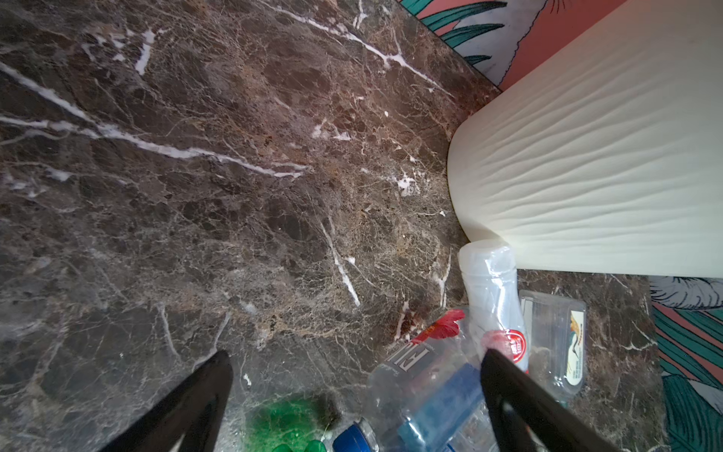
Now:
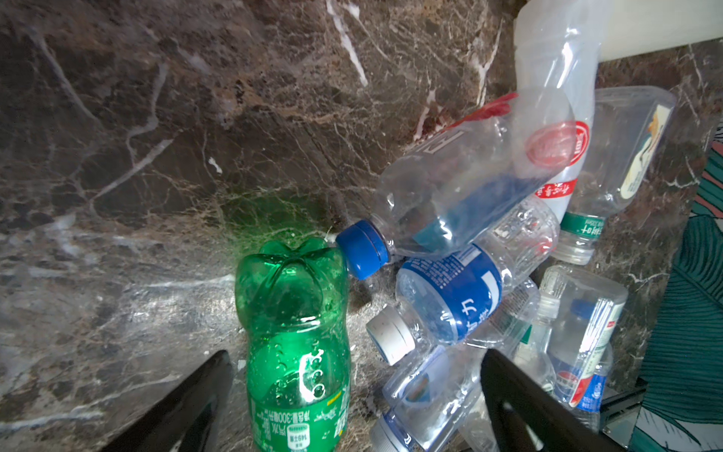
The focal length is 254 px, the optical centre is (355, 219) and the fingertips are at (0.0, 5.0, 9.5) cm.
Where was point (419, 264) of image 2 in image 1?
out of view
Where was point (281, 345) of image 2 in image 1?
out of view
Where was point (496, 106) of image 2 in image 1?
[449, 325]
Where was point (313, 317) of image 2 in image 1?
out of view
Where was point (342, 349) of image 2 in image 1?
out of view
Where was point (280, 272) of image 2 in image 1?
out of view
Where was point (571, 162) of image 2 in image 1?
[516, 360]
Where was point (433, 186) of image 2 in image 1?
[407, 402]
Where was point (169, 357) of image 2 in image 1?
out of view
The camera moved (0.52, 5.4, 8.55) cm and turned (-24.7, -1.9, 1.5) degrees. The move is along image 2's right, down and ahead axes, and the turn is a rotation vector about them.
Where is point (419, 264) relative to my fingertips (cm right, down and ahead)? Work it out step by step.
Match in image 1: out of view, so can't triangulate
Estimated depth ~ 17.7 cm
Right of the camera = (x - centre x) * depth / focal length = (419 - 355) * 17.7 / 254 = 4.5 cm
Down from the camera = (y - centre y) * depth / focal length = (264 - 219) * 17.7 / 254 = 3.1 cm
Offset = (right, down, depth) - fingertips = (4.5, 3.1, 17.7) - (0.0, 5.0, 9.5) = (4.5, -1.9, 8.2) cm
Between the fingers? no
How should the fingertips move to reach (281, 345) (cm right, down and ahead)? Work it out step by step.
Match in image 1: out of view, so can't triangulate
Estimated depth ~ 12.2 cm
Right of the camera ~ -3.6 cm
Down from the camera ~ 5.7 cm
Offset = (right, down, depth) - fingertips = (-3.6, 5.7, 12.2) - (0.0, 5.0, 9.5) = (-3.6, 0.7, 2.7) cm
Between the fingers? no
